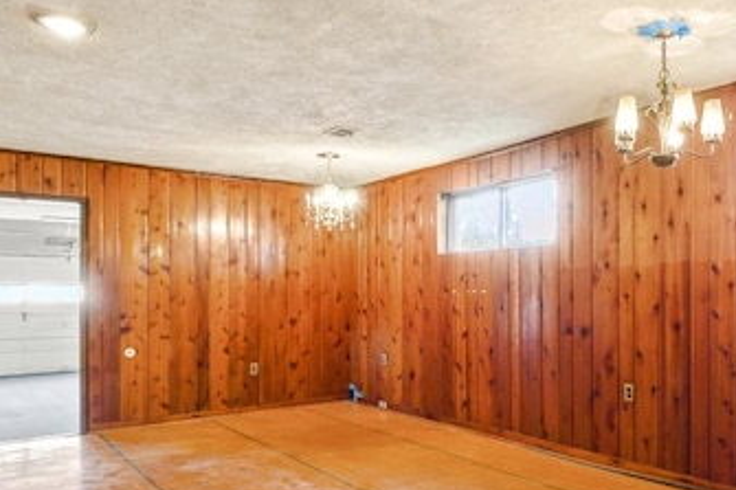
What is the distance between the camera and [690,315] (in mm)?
3735

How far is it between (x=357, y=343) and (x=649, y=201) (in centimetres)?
430

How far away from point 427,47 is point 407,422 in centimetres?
388

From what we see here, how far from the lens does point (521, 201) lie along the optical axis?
5402 mm

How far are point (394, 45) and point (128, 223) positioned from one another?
4.15 metres

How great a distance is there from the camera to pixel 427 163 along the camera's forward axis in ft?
20.7

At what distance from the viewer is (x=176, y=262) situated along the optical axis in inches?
270

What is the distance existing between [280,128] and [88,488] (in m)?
2.84

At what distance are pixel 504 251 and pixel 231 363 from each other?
331cm

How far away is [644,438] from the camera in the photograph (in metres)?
3.99

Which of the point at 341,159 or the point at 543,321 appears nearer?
the point at 543,321

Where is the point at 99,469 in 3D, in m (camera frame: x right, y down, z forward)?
(-1.88, 1.65, 4.94)

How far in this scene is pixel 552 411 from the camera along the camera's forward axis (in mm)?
4804

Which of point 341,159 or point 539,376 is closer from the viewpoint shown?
point 539,376

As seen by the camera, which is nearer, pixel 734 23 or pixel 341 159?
pixel 734 23

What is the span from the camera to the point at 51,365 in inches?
459

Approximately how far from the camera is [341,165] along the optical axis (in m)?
6.57

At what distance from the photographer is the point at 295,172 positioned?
694cm

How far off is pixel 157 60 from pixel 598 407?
3.61m

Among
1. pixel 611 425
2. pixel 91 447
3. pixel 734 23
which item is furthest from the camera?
pixel 91 447

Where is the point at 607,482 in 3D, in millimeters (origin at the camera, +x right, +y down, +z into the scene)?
(1588, 1578, 3869)

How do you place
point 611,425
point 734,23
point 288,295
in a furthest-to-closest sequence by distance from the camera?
point 288,295 → point 611,425 → point 734,23

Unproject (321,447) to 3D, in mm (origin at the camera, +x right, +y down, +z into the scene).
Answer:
(-342, 1666, 5230)
